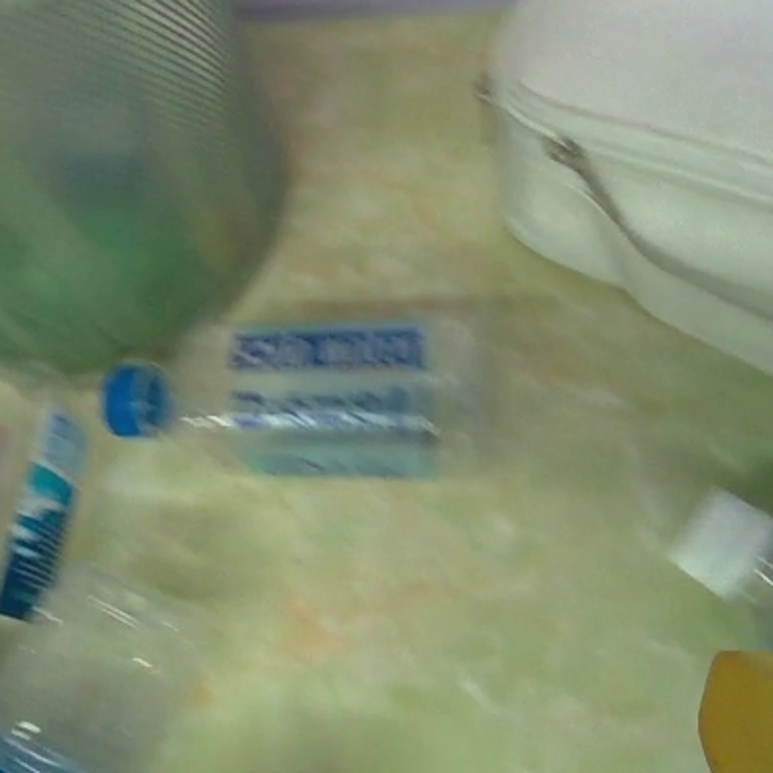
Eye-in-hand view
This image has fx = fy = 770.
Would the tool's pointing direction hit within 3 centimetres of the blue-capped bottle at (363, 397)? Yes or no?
No.
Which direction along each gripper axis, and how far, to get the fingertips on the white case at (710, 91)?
13.7 centimetres right, then 5.9 centimetres up, then 20.9 centimetres forward.
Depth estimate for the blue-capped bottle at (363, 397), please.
28.4 centimetres.
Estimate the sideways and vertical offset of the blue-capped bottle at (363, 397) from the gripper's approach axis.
2.1 centimetres right, then 4.6 centimetres down.
